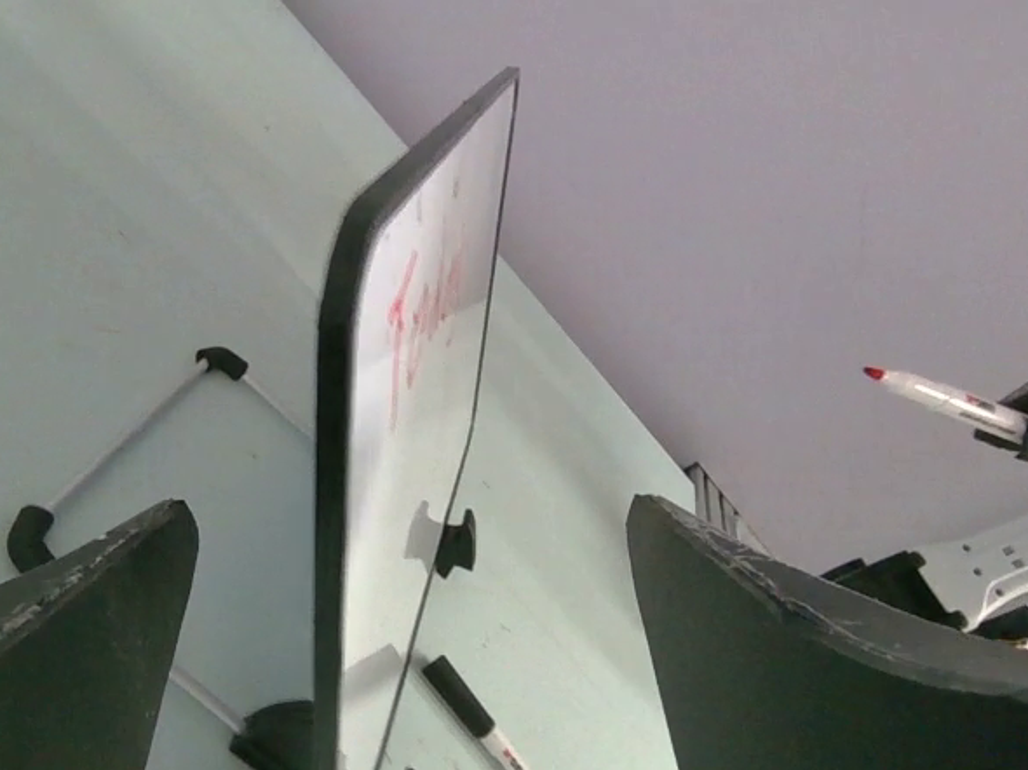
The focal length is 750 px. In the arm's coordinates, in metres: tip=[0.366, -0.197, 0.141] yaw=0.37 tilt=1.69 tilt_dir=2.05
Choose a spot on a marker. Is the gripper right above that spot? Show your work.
Marker: pixel (943, 399)
Spot straight below the gripper: (370, 545)
Offset right in the picture ≈ 0.162 m
Offset up in the picture ≈ 0.091 m
Picture right, in the arm's axes = (cos(yaw), sin(yaw)) = (cos(0.37), sin(0.37)) = (0.932, 0.362)
Picture up, in the arm's axes = (-sin(yaw), cos(yaw)) = (-0.362, 0.932)
Move = offset right · picture right + offset up · picture up = 0.162 · (0.932, 0.362) + 0.091 · (-0.362, 0.932) = (0.118, 0.143) m
New position = tip + move = (0.366, -0.197) + (0.118, 0.143) = (0.484, -0.054) m
Length of the move = √(0.118² + 0.143²) = 0.185 m
Lined up (within 0.02 m)? 0.185 ≥ 0.02, so no
